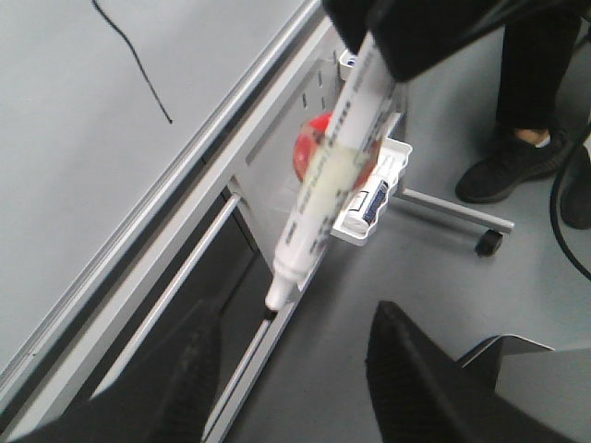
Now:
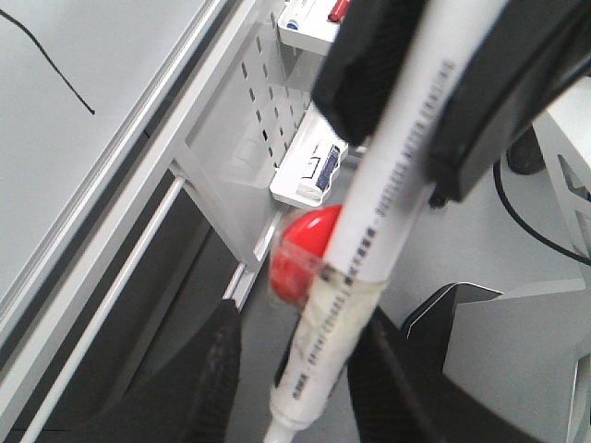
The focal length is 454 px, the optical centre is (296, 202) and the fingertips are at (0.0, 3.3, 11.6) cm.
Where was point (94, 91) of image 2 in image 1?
[174, 104]
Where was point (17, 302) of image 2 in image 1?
[93, 276]
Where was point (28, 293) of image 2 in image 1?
[103, 270]
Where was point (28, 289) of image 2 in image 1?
[103, 267]
